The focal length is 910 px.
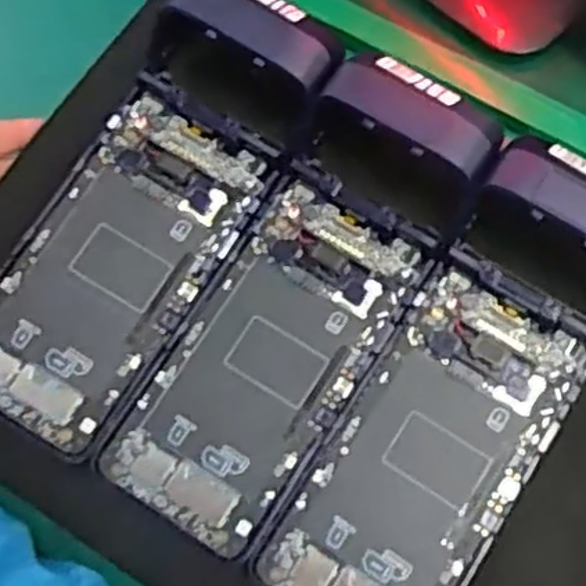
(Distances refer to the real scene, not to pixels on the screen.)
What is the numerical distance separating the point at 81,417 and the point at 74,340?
3.4 cm

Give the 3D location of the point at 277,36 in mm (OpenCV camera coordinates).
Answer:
(-7, -113, 398)

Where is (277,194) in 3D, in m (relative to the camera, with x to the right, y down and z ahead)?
(-0.007, -0.046, 0.421)

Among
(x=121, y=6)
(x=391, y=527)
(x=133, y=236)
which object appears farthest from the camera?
(x=121, y=6)

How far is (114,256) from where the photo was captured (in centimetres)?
41.3

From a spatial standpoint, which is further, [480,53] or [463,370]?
[480,53]

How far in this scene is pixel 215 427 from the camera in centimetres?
39.6

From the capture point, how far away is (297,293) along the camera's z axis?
40.7 cm

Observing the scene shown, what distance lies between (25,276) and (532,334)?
225 mm

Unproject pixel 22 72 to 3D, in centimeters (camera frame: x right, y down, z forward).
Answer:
(-15.2, -12.4, 51.6)

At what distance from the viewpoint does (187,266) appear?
0.415 m

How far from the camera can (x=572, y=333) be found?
0.389 meters

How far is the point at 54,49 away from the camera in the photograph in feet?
1.682

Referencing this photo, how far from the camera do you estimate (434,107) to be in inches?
15.31

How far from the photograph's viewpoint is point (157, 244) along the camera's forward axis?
41.5 centimetres

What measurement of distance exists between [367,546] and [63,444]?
13.6cm

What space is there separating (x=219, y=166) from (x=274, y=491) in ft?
0.488

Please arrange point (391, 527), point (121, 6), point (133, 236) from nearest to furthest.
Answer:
point (391, 527) → point (133, 236) → point (121, 6)

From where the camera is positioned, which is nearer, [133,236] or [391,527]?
[391,527]

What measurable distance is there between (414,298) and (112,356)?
135 millimetres

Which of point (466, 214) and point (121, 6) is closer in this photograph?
point (466, 214)

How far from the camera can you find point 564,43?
42.9cm

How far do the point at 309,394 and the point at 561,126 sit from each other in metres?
0.175
